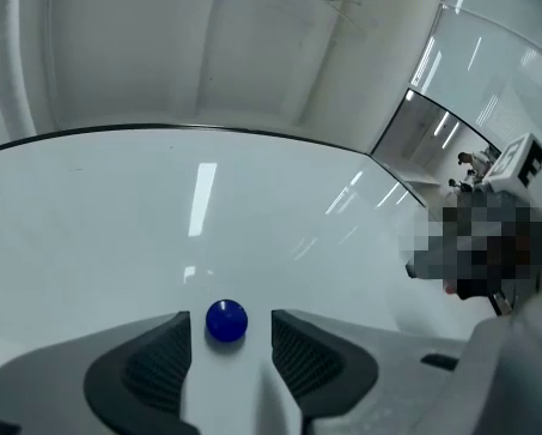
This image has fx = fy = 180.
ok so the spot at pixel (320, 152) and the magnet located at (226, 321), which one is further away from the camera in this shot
the spot at pixel (320, 152)

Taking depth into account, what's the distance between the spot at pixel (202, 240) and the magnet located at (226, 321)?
8.1 centimetres

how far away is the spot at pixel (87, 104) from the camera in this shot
98.8 centimetres

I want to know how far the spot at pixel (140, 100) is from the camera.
131.0 centimetres

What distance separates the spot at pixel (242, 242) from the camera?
17.7 centimetres

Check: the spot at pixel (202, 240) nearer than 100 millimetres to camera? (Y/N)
N

